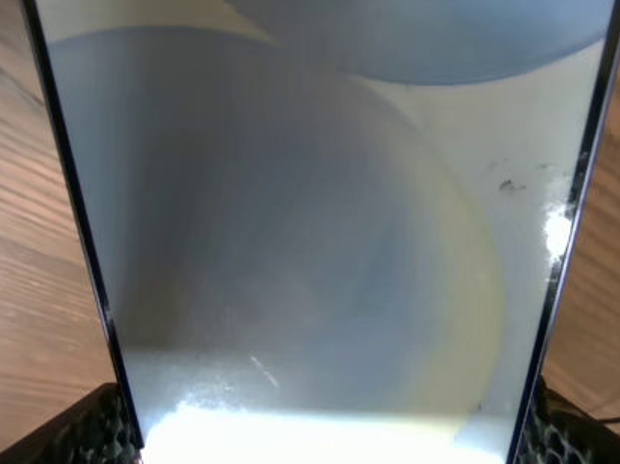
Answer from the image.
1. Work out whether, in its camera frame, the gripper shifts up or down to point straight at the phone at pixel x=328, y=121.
up
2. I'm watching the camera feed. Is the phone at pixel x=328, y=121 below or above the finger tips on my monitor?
above
